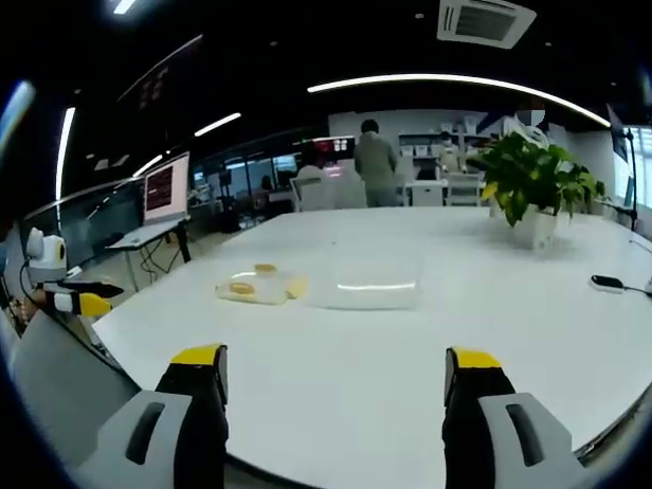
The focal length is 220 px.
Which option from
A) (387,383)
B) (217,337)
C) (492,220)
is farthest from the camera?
(492,220)

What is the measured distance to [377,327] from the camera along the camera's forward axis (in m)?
0.295

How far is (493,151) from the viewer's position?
1.476 feet

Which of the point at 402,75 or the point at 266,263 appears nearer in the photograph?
the point at 266,263

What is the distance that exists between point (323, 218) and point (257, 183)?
4383mm

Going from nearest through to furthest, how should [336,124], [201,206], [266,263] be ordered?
[266,263], [201,206], [336,124]

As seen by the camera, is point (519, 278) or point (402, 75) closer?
point (519, 278)

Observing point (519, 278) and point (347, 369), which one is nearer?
point (347, 369)

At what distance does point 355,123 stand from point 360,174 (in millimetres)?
3375

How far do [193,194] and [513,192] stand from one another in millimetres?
5749

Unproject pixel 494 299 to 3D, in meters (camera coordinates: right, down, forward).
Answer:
(0.285, 0.090, 0.293)

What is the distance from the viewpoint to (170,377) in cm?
6.3

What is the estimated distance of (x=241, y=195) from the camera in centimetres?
482.3

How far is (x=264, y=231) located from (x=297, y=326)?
723mm

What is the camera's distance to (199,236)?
4.508 m

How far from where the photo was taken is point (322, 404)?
185 mm

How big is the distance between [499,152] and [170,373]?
0.717 meters

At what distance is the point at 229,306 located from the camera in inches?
15.47

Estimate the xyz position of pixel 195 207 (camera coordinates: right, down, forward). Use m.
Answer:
(-3.064, -0.873, 4.579)

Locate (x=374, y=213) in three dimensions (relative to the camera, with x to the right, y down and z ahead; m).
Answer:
(0.232, -0.152, 1.063)

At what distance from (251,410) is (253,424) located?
0.066 feet

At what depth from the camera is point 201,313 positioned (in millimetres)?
369

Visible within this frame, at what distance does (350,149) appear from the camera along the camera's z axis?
3332 millimetres
